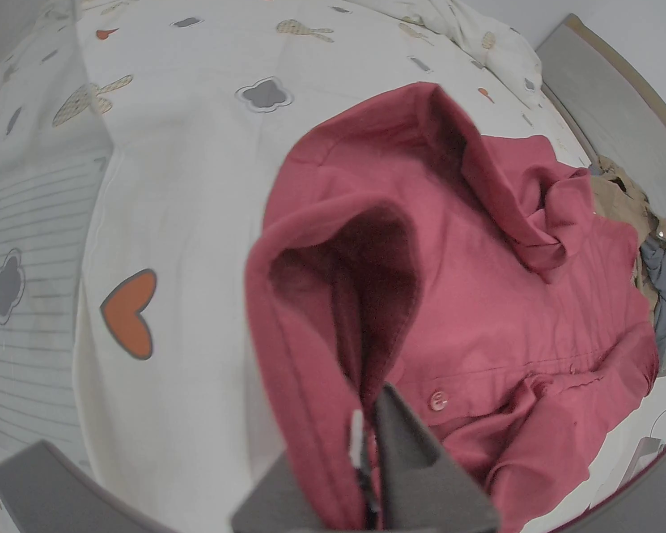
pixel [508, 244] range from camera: 17 centimeters
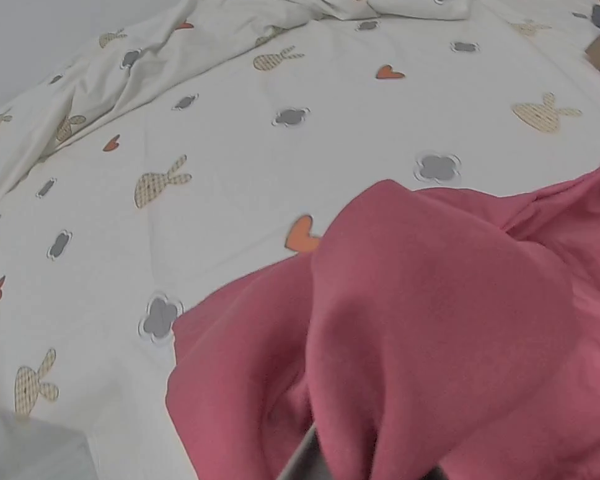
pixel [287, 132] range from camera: 35 centimeters
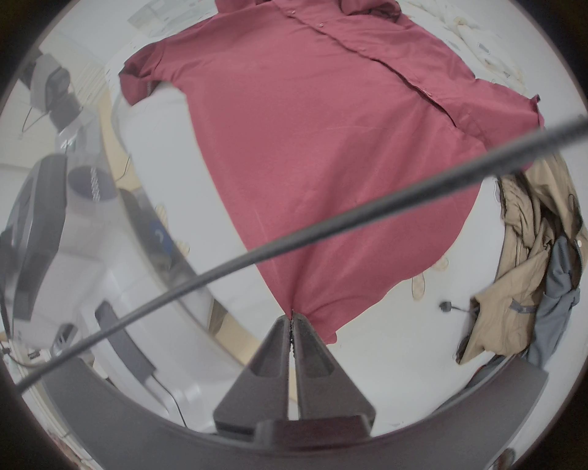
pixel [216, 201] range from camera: 14 centimeters
